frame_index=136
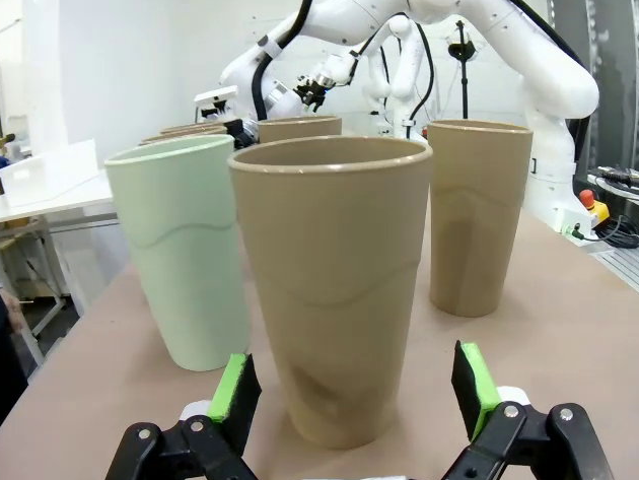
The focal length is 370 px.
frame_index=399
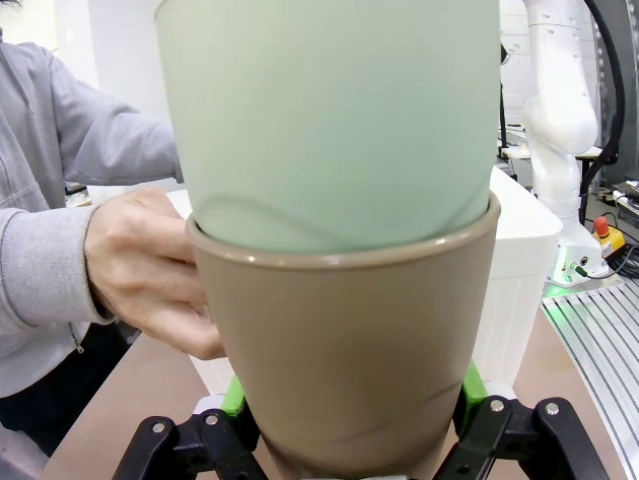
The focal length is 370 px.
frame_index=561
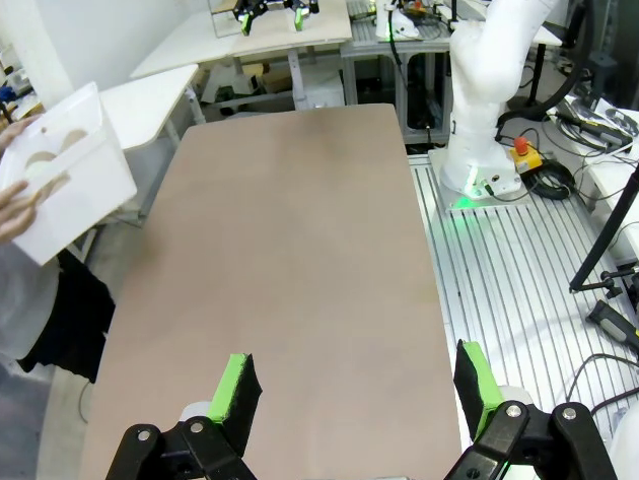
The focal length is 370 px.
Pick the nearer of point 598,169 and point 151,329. I'd say point 151,329.
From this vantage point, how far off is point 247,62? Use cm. 353.5 cm or so.
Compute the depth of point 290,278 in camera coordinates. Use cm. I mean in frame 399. It's 6.7 cm away.
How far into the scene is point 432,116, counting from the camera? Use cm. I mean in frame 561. About 228.8 cm from the camera.
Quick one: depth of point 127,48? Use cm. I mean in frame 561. Around 197.0 cm.
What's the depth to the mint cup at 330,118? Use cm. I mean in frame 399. That's 5.9 cm.
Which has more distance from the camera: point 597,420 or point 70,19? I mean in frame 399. Point 70,19 lies farther out.
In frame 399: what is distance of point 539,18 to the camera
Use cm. I'd estimate 49.2 cm.
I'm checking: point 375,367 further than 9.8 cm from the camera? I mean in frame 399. No
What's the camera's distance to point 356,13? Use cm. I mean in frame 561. 209.0 cm from the camera.
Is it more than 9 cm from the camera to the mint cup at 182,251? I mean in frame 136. Yes
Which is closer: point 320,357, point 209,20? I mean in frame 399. The nearer one is point 209,20.
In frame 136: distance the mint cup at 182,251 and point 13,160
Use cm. Approximately 259.0 cm.
